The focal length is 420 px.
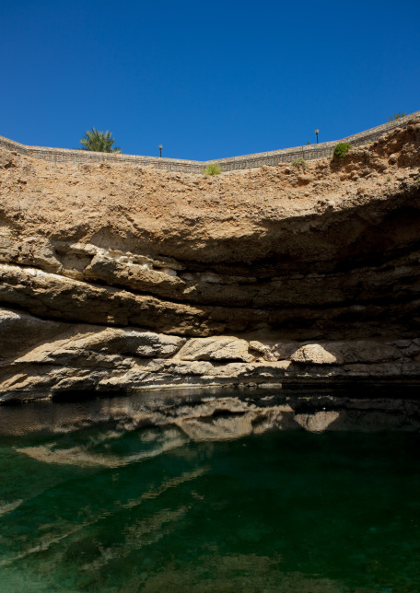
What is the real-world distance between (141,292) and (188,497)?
38.4 feet

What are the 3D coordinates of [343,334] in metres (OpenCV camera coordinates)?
(6.29, 1.80, 19.79)

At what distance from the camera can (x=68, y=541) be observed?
5404 mm

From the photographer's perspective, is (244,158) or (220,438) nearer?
(220,438)

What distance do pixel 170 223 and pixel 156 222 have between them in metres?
0.60

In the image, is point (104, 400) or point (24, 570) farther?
point (104, 400)

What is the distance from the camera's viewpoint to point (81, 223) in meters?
15.7

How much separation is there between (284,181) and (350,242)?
3.57 m

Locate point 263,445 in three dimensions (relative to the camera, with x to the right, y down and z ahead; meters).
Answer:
(1.24, 3.42, 9.67)

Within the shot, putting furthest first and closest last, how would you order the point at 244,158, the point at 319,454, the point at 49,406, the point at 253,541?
the point at 244,158 > the point at 49,406 > the point at 319,454 > the point at 253,541

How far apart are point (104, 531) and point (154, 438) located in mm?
4936

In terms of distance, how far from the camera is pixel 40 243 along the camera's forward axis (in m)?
15.2

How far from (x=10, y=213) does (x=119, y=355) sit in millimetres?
6988

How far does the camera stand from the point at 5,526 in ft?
19.3

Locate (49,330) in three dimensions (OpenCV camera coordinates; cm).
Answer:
(-622, 130, 1624)

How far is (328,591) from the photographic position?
4319mm

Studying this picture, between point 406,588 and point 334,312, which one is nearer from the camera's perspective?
point 406,588

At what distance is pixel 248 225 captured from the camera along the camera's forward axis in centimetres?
1669

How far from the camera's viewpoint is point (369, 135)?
1628cm

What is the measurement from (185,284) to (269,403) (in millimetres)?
6286

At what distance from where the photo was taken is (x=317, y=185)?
637 inches

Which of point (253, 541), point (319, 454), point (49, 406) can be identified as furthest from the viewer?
point (49, 406)

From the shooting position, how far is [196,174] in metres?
17.6
